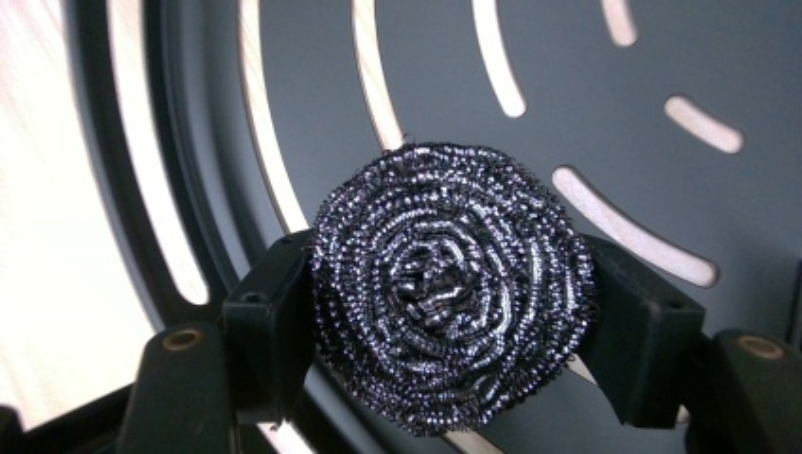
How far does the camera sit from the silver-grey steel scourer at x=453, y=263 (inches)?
approx. 3.0 in

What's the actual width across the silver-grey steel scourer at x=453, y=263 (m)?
approx. 0.054 m

